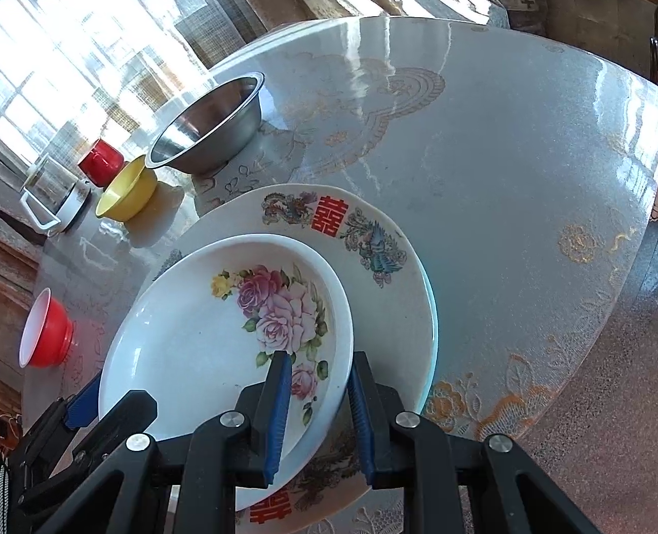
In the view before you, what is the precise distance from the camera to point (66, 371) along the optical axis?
10.60 inches

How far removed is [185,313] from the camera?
0.178 meters

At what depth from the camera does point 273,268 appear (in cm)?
16.4

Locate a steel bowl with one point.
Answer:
(209,126)

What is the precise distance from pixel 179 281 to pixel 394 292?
0.130 m

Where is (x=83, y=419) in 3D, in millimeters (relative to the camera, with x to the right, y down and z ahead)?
(-154, 96, 132)

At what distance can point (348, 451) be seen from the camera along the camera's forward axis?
104 mm

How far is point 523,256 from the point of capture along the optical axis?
6.00 inches

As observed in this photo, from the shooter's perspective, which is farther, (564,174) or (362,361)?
(564,174)

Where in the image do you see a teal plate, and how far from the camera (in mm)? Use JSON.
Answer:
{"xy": [430, 323], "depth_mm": 115}

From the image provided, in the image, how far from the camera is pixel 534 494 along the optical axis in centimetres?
4.5

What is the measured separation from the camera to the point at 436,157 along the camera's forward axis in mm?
215

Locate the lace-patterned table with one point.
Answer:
(503, 151)

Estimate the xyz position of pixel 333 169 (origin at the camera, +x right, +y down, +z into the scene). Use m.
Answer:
(0.004, -0.081, 0.249)

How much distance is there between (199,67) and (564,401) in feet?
4.140

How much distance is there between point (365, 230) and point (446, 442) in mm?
110

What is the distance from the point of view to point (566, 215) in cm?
15.2

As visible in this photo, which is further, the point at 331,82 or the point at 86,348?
the point at 331,82

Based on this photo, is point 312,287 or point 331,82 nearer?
point 312,287

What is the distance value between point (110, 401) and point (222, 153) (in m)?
0.267
